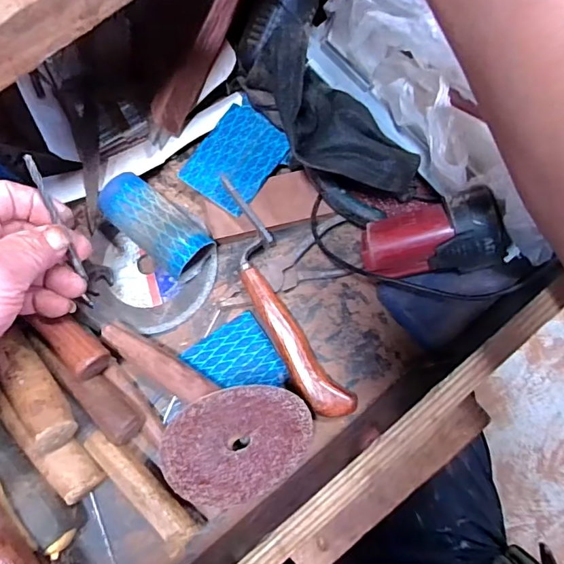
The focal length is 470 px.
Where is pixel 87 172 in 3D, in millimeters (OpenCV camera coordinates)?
(-151, -84, 365)

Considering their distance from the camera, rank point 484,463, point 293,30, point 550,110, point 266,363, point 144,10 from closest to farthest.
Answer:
point 550,110 < point 293,30 < point 266,363 < point 144,10 < point 484,463

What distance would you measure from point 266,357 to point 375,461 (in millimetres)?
130

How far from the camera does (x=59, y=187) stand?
36.3 cm

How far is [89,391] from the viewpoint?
316 mm

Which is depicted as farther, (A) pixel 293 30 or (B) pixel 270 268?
(B) pixel 270 268

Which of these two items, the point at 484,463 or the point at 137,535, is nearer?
the point at 137,535

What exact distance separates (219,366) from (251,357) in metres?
0.023

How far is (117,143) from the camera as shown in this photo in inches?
14.80

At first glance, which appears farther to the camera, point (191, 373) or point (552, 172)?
point (191, 373)

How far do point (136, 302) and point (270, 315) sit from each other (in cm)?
10.4

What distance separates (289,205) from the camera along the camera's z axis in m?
0.356

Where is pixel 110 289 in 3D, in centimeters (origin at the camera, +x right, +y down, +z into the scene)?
(-12.9, 0.5, 35.5)

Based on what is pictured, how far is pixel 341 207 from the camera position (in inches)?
13.28

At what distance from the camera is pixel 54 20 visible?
0.801 ft

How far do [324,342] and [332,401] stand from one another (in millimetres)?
45

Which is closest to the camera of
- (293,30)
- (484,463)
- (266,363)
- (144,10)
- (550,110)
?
(550,110)

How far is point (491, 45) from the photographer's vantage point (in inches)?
7.39

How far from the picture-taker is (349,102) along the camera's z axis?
0.326m

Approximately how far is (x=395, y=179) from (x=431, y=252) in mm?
56

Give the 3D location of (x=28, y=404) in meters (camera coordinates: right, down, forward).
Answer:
(-0.157, 0.076, 0.293)

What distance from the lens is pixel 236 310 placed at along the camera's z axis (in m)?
0.349

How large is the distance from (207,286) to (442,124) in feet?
0.641
